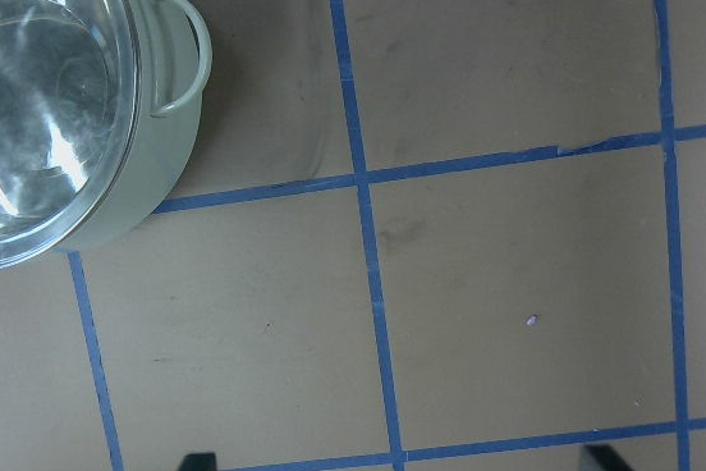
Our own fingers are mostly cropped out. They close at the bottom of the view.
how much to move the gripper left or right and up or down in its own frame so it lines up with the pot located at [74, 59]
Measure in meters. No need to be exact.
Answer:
The gripper should go 0.20m left and 0.16m up.
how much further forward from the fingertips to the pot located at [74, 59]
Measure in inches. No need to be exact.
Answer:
10in.
